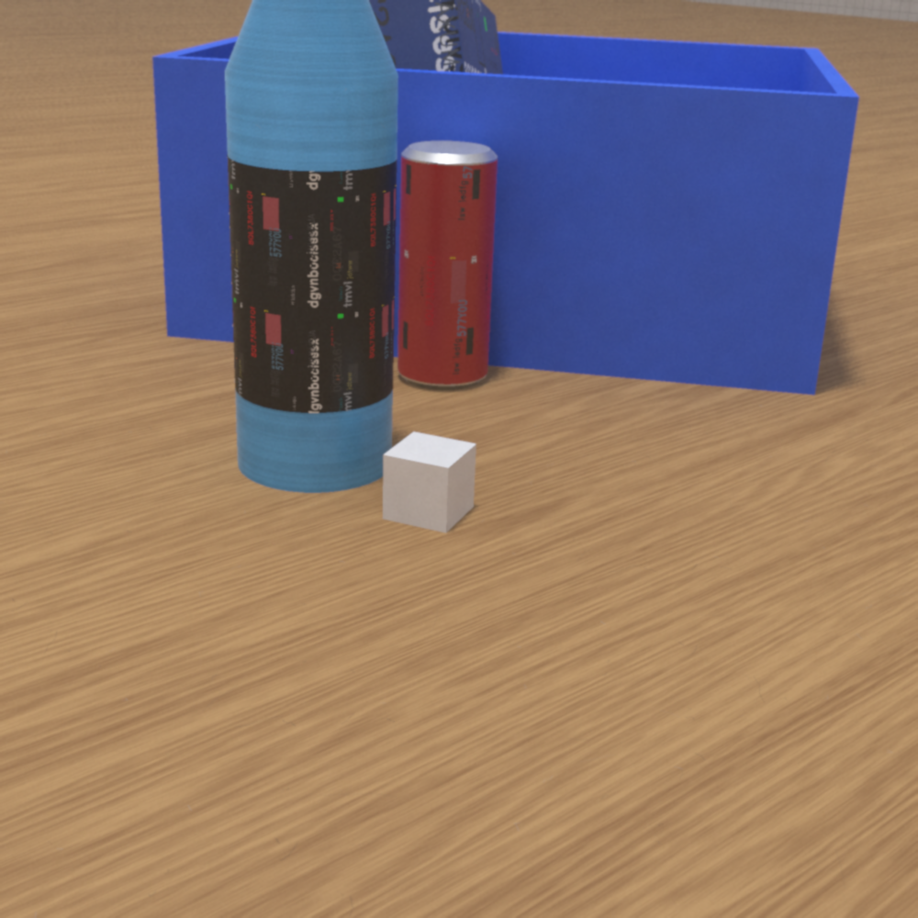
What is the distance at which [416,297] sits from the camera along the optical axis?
73.0cm

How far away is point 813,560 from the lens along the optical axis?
56.5 cm

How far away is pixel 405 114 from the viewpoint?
746 millimetres

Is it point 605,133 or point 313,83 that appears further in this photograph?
point 605,133

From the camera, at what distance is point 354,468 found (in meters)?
0.614

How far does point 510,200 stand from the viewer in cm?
75.4

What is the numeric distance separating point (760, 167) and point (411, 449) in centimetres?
28.2

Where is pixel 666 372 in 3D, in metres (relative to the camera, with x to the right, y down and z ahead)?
(0.123, -0.052, 0.776)

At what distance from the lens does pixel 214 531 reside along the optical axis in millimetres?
570

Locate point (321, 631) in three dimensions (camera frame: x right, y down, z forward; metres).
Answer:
(-0.052, 0.065, 0.495)

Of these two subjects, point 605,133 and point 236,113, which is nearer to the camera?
point 236,113

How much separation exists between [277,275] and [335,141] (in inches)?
2.53

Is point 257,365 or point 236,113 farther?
point 257,365

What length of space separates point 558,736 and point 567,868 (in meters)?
0.066

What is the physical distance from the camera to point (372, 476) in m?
0.624

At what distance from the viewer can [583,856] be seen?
38.2 cm

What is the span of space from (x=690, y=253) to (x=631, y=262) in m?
0.034
